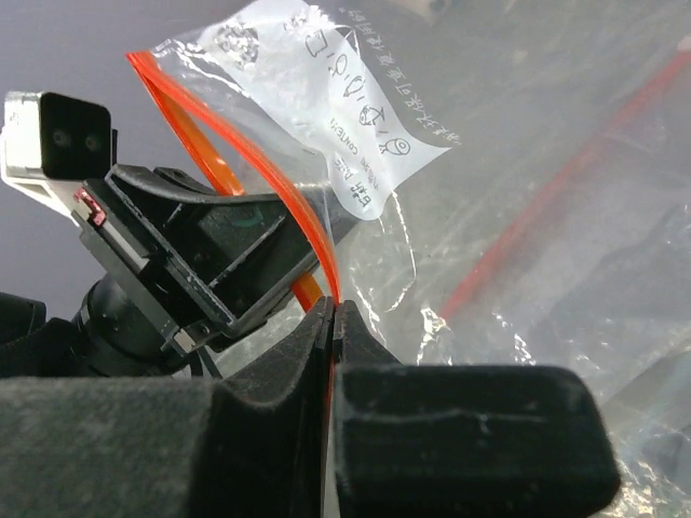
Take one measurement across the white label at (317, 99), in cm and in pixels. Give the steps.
Real size: about 4.7 cm
Opposite edges: (285, 129), (361, 60)
Apparent size = sqrt((361 - 285)^2 + (129 - 60)^2) = 103 px
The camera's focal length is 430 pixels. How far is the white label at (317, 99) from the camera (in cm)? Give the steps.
Distance from the camera = focal length * real size / apparent size = 430 * 4.7 / 103 = 19.6 cm
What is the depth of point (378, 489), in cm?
3.2
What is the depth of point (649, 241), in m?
0.261
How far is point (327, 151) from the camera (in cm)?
19.5
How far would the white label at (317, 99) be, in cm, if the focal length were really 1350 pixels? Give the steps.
Distance from the camera = focal length * real size / apparent size = 1350 * 4.7 / 103 = 61.6 cm
